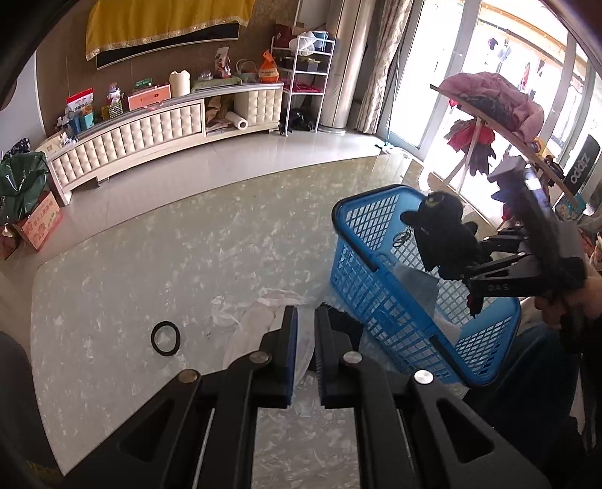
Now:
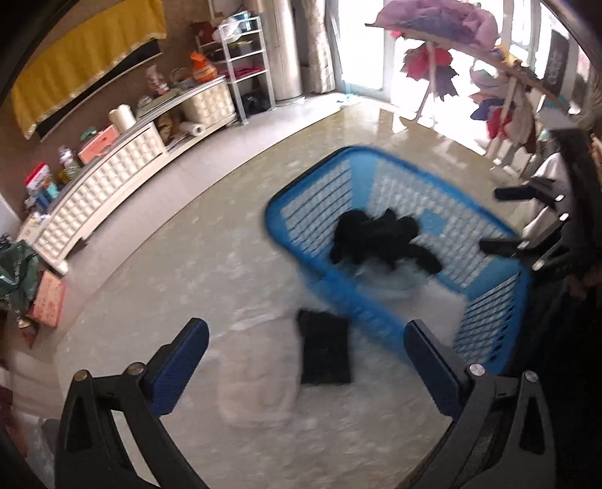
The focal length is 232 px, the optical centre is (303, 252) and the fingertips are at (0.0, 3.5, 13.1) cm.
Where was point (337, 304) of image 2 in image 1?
[355, 308]
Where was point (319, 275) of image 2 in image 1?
[372, 267]
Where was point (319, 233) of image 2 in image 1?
[368, 240]
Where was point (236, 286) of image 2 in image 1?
[265, 268]
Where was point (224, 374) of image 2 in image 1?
[235, 342]
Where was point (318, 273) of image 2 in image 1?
[372, 265]
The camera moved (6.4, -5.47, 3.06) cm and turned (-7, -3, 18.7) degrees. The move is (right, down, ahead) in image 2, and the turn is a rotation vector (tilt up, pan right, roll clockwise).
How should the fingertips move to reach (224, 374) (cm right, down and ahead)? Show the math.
Match in image 1: (235, 342)
Lens distortion: too large to triangulate
Estimated depth ≈ 25.8 cm
Right of the camera ≈ -10.3 cm
Down from the camera ≈ 15.9 cm
From the fingertips = (right, down, depth) - fingertips = (-10.3, 15.9, 25.8) - (0.0, 3.5, 13.1) = (-10.3, 12.4, 12.7) cm
If I closed now, would that point be between the fingertips? no
